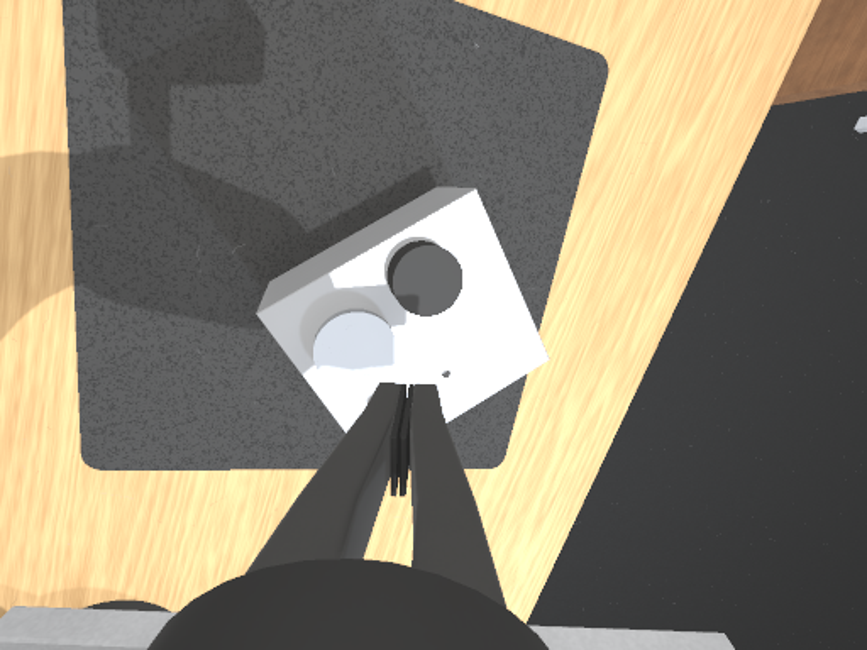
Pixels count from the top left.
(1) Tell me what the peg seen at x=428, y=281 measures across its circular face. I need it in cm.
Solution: 3
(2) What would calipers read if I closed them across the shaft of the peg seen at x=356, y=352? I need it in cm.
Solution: 4
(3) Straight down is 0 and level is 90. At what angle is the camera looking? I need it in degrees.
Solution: 24
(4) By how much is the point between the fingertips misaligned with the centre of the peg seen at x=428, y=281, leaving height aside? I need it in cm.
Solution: 4
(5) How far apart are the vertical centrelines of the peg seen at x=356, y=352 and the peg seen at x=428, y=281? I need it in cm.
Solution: 5
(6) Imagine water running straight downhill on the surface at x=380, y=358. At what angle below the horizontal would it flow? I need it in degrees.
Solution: 0
